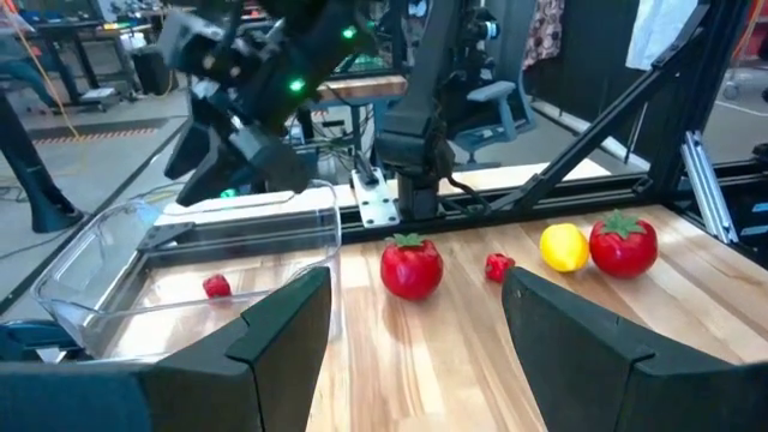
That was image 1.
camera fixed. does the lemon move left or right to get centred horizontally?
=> Left.
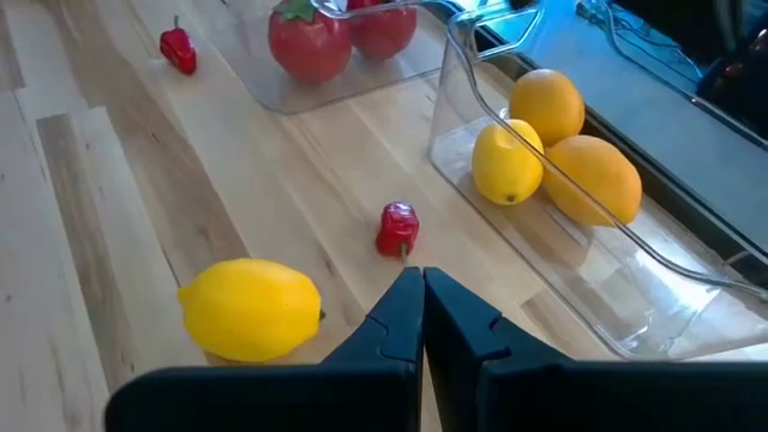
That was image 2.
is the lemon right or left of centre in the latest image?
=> Left.
